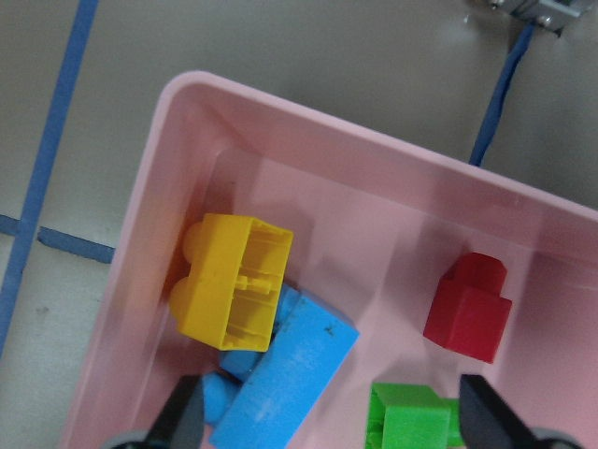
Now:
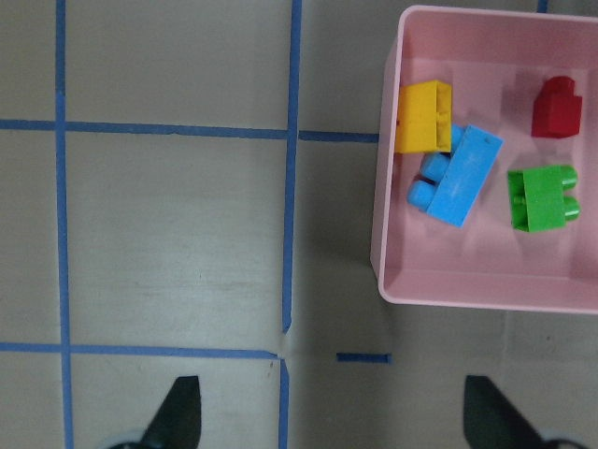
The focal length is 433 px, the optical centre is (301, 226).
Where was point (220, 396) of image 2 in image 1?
out of view
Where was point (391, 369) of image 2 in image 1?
out of view
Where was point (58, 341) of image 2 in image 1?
out of view
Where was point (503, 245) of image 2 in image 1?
out of view
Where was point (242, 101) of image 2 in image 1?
out of view
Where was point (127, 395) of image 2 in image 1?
out of view
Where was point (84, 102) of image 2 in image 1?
out of view
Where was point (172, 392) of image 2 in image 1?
on the gripper
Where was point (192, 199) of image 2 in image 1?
out of view
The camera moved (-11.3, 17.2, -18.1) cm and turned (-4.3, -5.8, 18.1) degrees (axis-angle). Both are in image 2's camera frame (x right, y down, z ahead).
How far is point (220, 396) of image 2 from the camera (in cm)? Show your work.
Same point in image 1: out of view, so can't triangulate
Depth by eye ≈ 48.9 cm
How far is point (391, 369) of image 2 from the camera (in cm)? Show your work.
Same point in image 1: out of view, so can't triangulate
Depth by eye ≈ 48.7 cm
